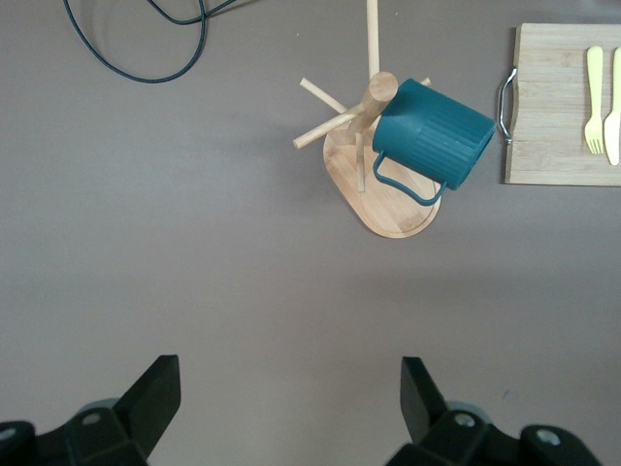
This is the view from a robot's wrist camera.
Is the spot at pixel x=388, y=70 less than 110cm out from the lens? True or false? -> True.
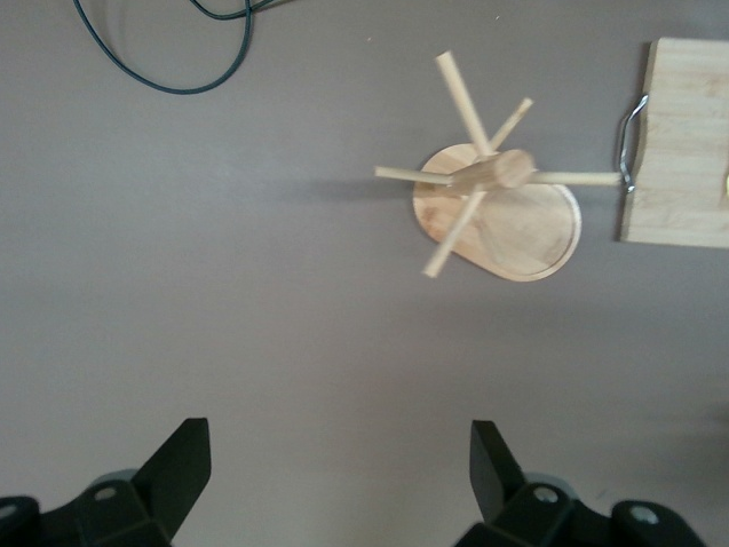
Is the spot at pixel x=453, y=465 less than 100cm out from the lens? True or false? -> True.
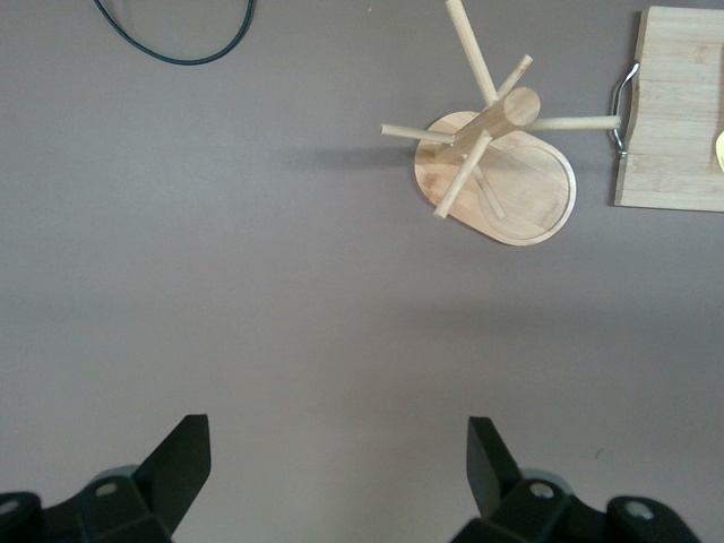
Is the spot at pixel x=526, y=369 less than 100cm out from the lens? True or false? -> True.
